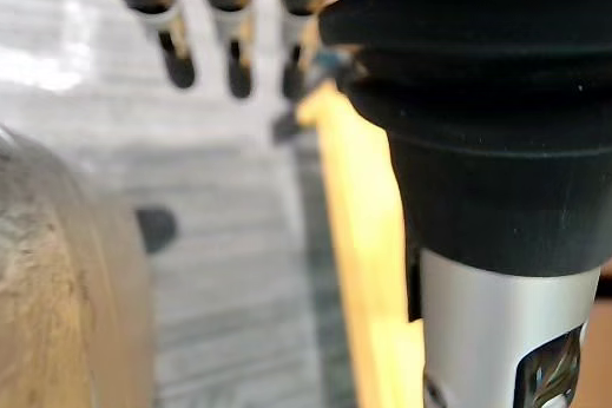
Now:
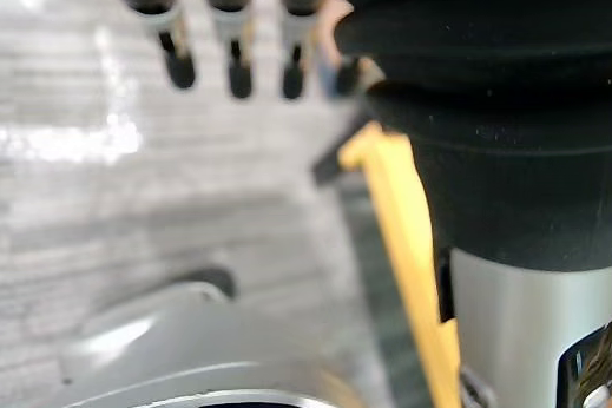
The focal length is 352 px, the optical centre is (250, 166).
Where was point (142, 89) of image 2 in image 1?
[101, 20]
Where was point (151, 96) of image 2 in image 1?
[110, 29]
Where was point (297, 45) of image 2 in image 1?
on the gripper
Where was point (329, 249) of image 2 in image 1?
[278, 204]
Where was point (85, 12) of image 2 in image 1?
out of view
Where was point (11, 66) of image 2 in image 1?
out of view
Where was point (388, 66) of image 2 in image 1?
on the gripper
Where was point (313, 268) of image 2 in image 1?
[259, 220]
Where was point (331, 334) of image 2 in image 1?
[268, 283]
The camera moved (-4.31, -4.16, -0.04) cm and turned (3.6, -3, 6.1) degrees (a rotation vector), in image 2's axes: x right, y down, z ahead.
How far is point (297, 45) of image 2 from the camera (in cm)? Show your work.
Match in image 1: it moves with the camera, so can't triangulate
Depth ≈ 14.8 cm
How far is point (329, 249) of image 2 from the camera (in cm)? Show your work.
Match in image 1: (278, 204)
Lens distortion: small
Without the rotation = (278, 204) rotated by (-3.6, 3, -6.1) degrees = (302, 223)
Parallax in x = 302 - 329 = -27 px
Pixels from centre = 302 - 250 = 52 px
Depth = (focal length * move right - pixels from centre * move ahead) / parallax = (352 * (-4.31) - 52 * (-0.04)) / (-27) = (-1517.12 - (-2.08)) / (-27) = -1515.04 / (-27) = 56.1 cm
